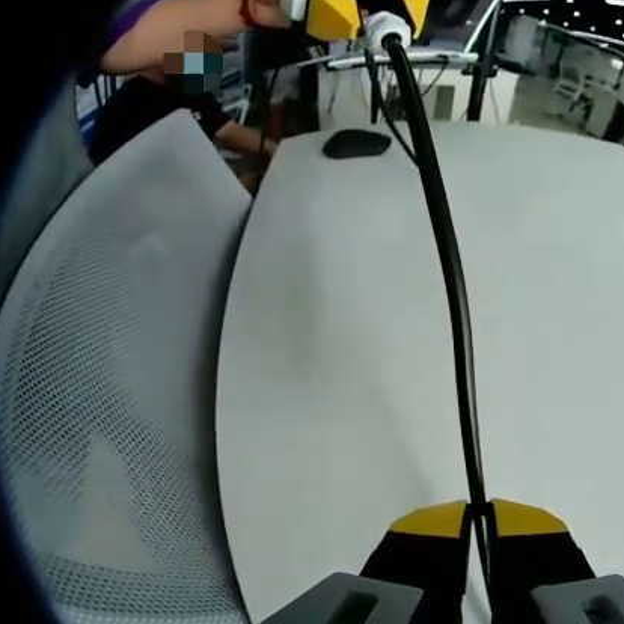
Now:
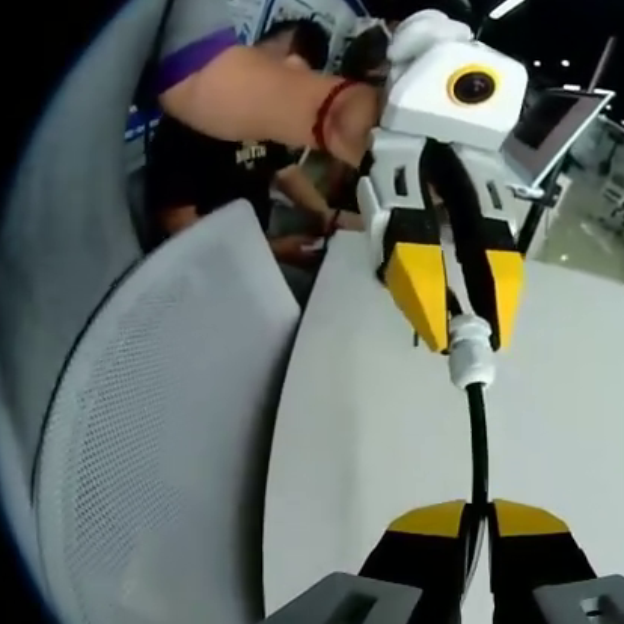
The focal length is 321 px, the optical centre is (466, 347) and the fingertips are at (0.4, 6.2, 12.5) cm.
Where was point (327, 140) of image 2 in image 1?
[253, 13]
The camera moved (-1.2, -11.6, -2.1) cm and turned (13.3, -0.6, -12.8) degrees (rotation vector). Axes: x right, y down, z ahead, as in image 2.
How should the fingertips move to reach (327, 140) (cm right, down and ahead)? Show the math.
In image 1: (253, 13)
Lens distortion: too large to triangulate
Estimated depth ≈ 19.3 cm
Right of the camera ≈ -10.7 cm
Down from the camera ≈ -16.0 cm
From the fingertips = (right, down, depth) - fingertips = (-10.7, -16.0, 19.3) - (0.4, 6.2, 12.5) = (-11.1, -22.2, 6.8) cm
If I closed now, would that point be between the fingertips? no
